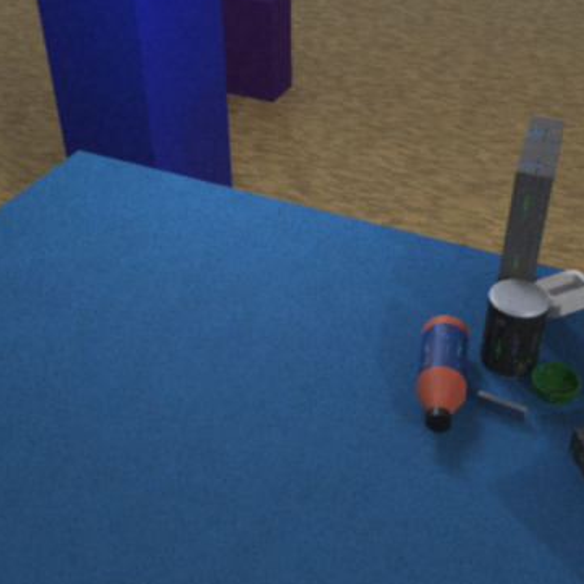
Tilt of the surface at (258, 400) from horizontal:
0 degrees
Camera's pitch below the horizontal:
39 degrees
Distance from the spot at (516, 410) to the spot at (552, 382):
0.09 meters
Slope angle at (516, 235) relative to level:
90 degrees
